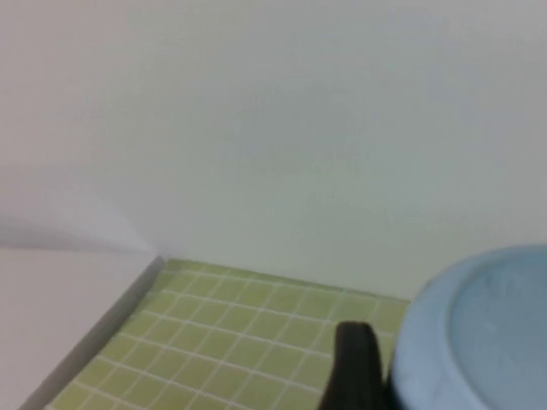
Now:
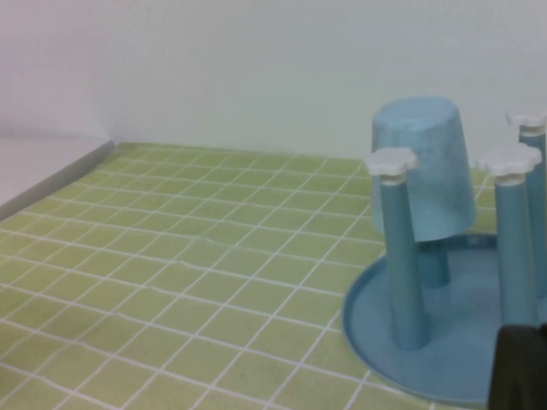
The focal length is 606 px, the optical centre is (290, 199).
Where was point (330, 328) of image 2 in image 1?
out of view
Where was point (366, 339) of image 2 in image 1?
out of view
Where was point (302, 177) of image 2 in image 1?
hidden
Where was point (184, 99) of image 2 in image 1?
[220, 233]
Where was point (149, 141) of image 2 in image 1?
[194, 264]
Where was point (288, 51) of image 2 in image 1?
[317, 200]
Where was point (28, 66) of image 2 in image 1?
[65, 195]
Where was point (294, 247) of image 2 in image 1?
out of view
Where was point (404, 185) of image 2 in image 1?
out of view
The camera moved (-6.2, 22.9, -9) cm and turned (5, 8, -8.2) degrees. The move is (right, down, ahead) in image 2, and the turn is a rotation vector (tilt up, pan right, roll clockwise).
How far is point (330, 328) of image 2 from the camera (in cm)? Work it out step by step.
Same point in image 1: out of view, so can't triangulate
Depth ≈ 46.2 cm
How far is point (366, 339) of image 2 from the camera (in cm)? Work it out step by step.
Same point in image 1: out of view, so can't triangulate
Depth ≈ 43.8 cm
